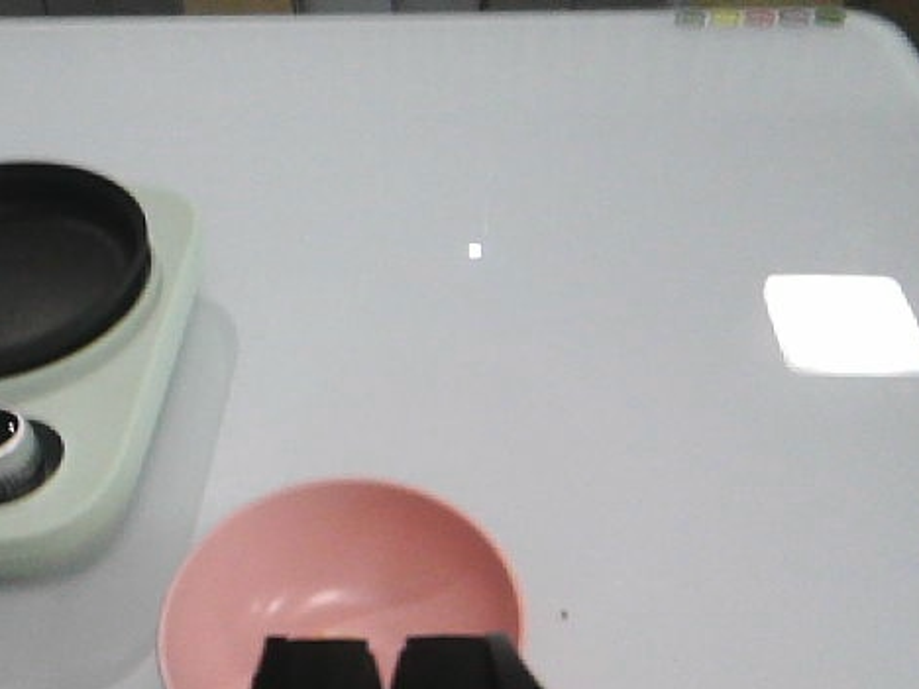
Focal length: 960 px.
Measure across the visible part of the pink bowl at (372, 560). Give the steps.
Actual span: about 13.2 cm
Edges: (158, 651), (486, 537)
Span in the image = sqrt((486 - 158)^2 + (651 - 537)^2) = 347 px
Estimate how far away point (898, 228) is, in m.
0.594
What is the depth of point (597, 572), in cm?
43.5
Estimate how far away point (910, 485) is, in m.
0.462
